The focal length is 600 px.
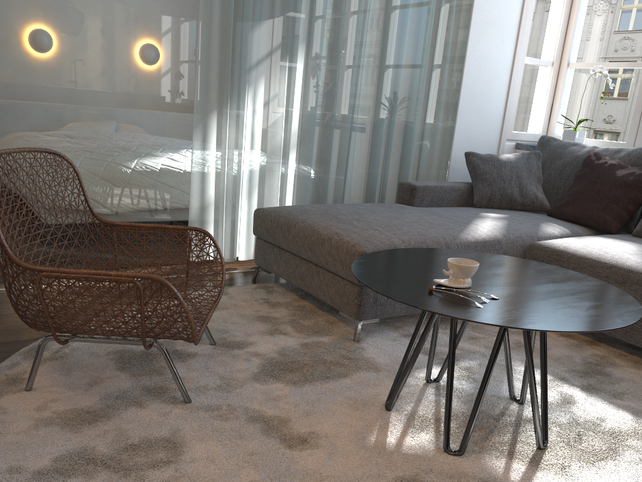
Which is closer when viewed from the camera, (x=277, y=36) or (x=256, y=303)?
(x=256, y=303)

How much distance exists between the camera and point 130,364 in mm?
2107

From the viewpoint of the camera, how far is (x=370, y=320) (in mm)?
2539

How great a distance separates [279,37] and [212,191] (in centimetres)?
87

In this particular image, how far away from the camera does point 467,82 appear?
4057mm

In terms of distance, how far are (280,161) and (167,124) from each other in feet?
2.20

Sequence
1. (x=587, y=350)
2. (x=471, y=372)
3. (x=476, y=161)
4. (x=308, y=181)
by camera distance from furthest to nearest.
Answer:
(x=476, y=161), (x=308, y=181), (x=587, y=350), (x=471, y=372)

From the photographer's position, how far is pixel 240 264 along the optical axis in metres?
3.44

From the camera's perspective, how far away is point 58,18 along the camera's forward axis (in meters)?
2.69

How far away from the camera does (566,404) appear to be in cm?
209

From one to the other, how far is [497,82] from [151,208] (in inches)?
98.6

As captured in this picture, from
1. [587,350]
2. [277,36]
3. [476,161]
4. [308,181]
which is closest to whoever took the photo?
[587,350]

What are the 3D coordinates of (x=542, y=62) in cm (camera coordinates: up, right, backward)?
(126, 157, -442)

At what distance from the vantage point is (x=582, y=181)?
3.46 meters

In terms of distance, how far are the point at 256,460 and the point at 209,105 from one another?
205 centimetres

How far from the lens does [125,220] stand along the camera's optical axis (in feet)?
9.93

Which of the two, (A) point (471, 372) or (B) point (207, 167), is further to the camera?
(B) point (207, 167)

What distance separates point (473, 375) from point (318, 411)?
2.32 feet

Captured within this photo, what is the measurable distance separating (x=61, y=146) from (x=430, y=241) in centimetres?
172

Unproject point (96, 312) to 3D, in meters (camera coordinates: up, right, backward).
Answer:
(-0.25, -0.78, -2.08)

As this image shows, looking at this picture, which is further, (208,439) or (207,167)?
(207,167)

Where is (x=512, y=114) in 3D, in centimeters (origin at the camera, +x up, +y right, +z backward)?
(88, 135, -435)

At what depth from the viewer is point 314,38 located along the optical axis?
11.1 feet
